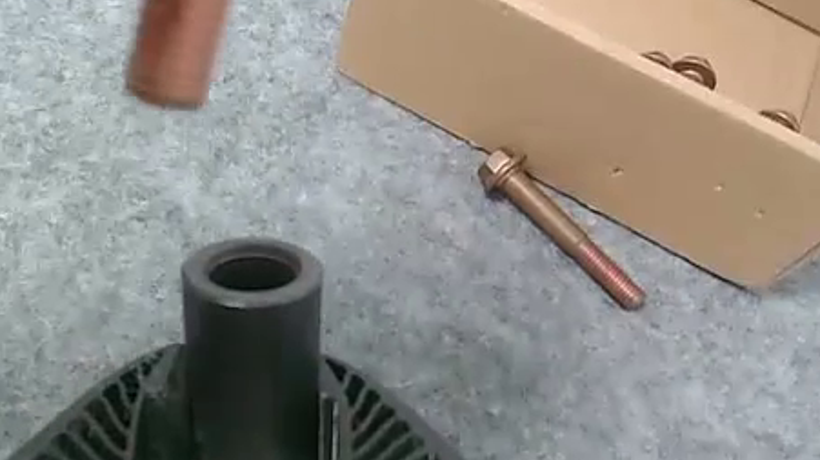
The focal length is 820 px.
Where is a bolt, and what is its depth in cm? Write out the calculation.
Location: (502, 173)
Opposite edges: (488, 157), (639, 308)
Apparent size = √((639 - 488)² + (308 - 157)²) = 214 px
Physical size ≈ 7.6 cm
Distance = focal length · physical size / apparent size = 820 · 7.6 / 214 = 29.1 cm
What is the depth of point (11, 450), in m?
0.235
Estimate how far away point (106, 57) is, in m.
0.324
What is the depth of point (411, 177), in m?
0.316
